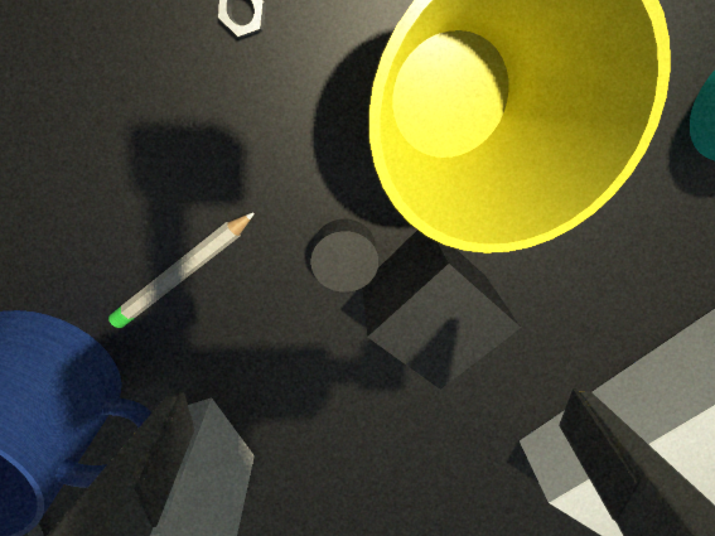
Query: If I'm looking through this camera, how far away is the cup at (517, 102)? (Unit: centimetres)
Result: About 17.0 cm.
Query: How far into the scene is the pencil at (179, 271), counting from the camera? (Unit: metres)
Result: Around 0.203 m.
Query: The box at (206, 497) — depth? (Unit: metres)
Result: 0.218 m from the camera.
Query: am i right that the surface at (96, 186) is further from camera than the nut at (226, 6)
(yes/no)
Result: yes
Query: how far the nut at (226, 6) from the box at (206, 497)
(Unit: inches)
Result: Just about 9.4 in.
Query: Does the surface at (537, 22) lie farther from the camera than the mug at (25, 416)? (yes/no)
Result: no
